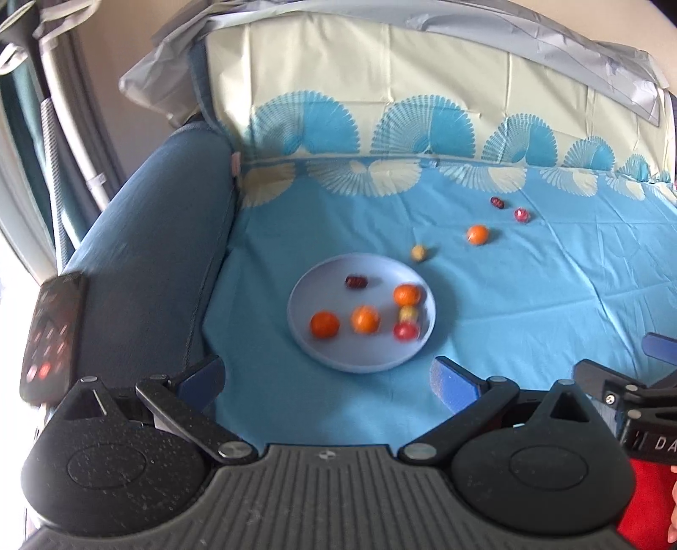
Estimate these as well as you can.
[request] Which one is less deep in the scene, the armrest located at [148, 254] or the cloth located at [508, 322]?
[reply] The armrest
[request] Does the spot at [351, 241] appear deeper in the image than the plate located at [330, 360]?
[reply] Yes
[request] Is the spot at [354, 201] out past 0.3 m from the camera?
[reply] Yes
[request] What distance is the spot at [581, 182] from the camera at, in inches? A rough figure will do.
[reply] 26 in
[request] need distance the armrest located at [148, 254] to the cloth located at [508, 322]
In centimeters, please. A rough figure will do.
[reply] 49 cm
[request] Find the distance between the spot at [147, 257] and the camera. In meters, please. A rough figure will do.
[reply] 0.34 m
